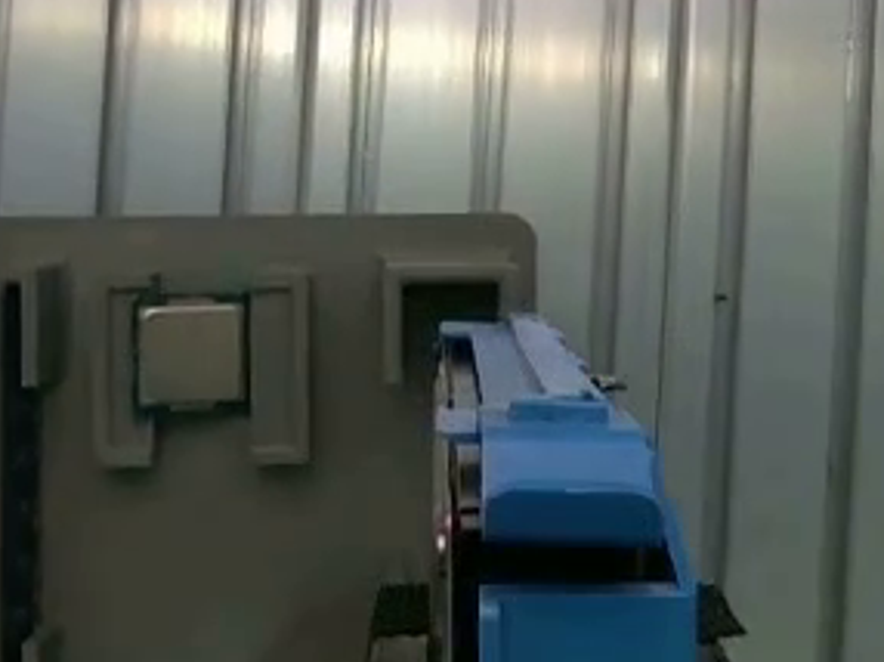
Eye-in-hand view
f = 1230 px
Input: Width of the square chip please. [mm] A rough figure will do.
Output: 32
Input: How far away does the square chip sit from the point where this was shot? [mm] A rough figure will do.
Output: 374
